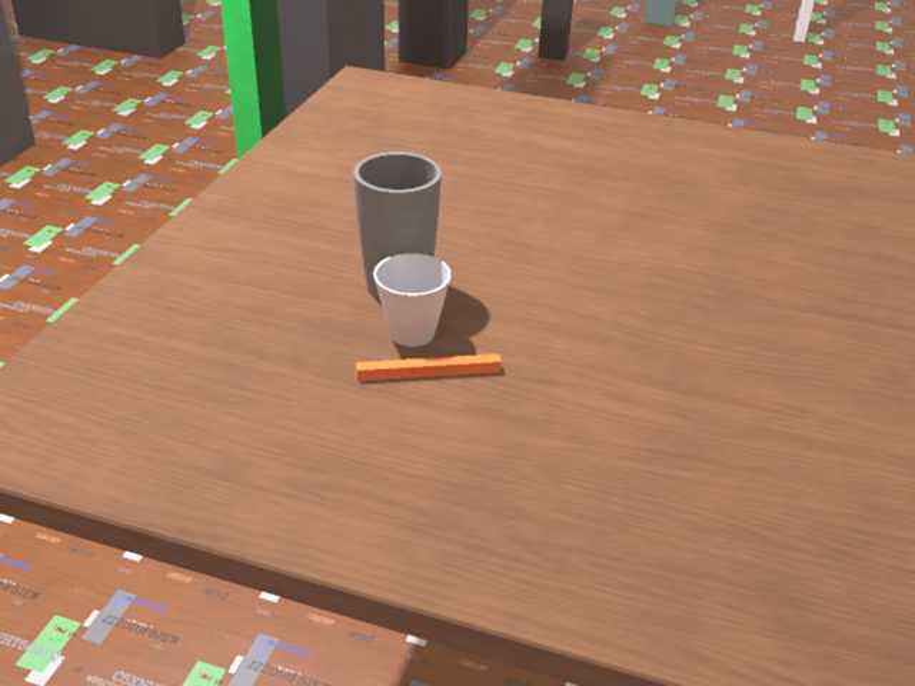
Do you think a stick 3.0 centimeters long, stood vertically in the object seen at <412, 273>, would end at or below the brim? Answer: yes
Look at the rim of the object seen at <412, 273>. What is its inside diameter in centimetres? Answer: 6.2
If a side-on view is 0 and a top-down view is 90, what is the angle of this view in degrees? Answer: 37
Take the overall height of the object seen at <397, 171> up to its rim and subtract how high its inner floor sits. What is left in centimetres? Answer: 11.5
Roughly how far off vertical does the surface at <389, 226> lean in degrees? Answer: 3
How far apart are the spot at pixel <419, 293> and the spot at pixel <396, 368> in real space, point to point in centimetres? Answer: 6.5
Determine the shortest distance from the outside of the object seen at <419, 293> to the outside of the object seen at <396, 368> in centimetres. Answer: 3.0
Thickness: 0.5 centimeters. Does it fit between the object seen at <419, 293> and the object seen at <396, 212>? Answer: yes
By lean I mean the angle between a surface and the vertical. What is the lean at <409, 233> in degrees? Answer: 3
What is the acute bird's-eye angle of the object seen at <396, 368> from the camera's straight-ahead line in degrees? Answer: 81
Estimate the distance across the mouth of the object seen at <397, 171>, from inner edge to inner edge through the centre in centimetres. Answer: 6.8
